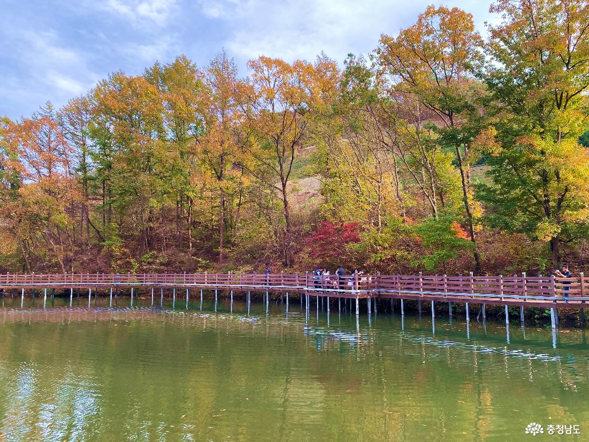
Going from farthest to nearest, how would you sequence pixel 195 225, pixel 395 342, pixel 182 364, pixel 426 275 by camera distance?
pixel 195 225
pixel 426 275
pixel 395 342
pixel 182 364

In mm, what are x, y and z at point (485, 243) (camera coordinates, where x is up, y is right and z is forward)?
(-1564, 13374, 29156)

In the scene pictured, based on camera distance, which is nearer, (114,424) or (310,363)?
(114,424)

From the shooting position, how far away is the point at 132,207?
4481 cm

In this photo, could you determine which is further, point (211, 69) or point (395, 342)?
point (211, 69)

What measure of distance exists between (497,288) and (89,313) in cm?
2655

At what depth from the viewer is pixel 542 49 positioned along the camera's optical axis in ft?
70.3

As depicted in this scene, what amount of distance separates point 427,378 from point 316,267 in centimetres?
2176

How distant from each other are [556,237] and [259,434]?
20.2 m

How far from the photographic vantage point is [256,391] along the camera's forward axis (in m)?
11.0

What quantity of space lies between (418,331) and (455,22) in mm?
17428

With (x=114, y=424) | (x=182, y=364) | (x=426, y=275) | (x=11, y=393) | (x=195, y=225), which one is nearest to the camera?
(x=114, y=424)

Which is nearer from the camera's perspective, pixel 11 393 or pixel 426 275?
pixel 11 393

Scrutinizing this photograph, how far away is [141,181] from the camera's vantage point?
4278cm

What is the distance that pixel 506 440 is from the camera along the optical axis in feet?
25.6

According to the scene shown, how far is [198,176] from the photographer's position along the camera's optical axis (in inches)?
1594

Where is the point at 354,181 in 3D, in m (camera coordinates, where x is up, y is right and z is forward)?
(3.10, 4.72, 32.94)

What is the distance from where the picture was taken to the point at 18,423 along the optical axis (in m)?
8.76

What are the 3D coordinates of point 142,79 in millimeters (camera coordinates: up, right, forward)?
(14783, -15880, 43469)

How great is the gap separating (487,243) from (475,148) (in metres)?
9.17

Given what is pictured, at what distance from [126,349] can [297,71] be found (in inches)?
1026

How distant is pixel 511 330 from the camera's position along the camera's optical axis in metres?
20.1

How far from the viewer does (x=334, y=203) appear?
3616 centimetres
